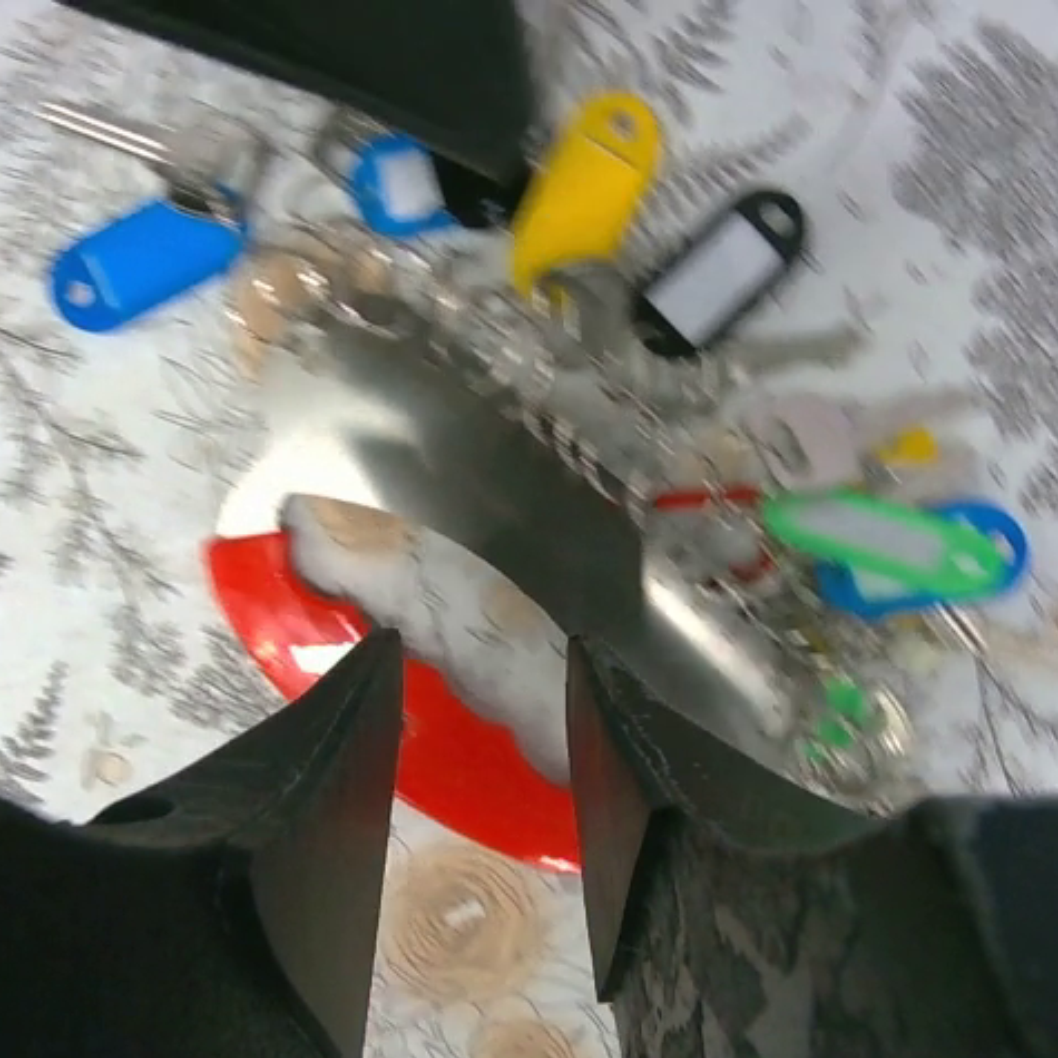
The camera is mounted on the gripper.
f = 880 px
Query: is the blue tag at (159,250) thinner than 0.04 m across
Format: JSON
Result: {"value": true}
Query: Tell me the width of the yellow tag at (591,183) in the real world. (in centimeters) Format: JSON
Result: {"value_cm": 2.3}
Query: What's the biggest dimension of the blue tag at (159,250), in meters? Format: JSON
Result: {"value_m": 0.042}
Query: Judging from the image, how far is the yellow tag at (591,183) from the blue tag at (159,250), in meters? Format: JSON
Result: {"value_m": 0.097}
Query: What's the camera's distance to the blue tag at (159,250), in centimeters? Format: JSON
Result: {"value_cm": 19.5}
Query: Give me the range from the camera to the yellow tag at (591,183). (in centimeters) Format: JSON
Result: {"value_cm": 19.0}
